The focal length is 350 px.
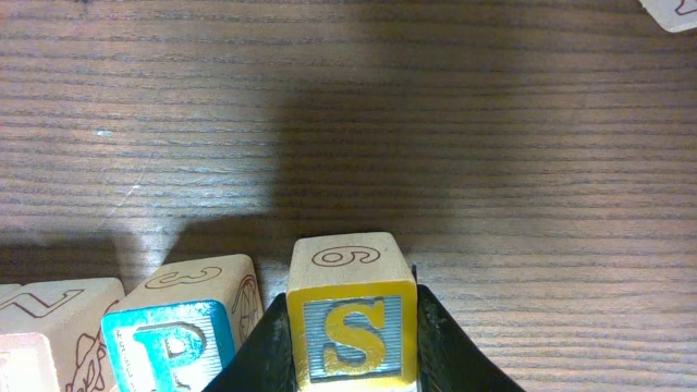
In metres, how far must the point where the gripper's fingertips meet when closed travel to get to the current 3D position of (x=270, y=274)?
0.030

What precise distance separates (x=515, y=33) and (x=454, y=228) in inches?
2.36

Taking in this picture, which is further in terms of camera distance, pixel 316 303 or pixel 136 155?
pixel 136 155

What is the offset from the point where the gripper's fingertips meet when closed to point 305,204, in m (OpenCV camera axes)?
(-0.012, -0.032, 0.013)

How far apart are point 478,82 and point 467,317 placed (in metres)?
0.075

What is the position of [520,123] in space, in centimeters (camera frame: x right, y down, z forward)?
(5.3, -2.1, 10.6)

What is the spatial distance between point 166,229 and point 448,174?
0.289 ft

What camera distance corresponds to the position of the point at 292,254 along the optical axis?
0.111 metres

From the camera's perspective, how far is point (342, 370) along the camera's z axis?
0.280 feet

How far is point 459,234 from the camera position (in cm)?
11.2

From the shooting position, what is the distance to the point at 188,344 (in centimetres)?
8.2

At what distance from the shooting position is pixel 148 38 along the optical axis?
0.098 m

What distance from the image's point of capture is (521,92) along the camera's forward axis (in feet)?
0.342

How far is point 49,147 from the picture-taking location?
0.102 m

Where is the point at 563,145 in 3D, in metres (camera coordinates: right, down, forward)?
(0.067, -0.015, 0.108)

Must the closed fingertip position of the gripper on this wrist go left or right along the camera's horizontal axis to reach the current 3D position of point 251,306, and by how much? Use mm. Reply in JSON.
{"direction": "left", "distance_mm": 27}

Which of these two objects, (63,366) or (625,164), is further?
(625,164)

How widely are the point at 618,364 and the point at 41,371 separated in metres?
0.173

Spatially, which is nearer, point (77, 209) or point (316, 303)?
point (316, 303)

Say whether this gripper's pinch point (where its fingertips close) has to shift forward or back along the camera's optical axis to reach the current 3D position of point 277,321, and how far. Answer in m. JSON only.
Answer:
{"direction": "back", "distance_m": 0.017}

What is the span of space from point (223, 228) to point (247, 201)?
0.037 ft

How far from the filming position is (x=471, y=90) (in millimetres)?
104

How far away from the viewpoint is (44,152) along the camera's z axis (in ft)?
0.336

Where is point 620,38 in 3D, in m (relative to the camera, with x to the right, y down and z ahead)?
(0.081, -0.046, 0.102)

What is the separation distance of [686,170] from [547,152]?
1.81 inches
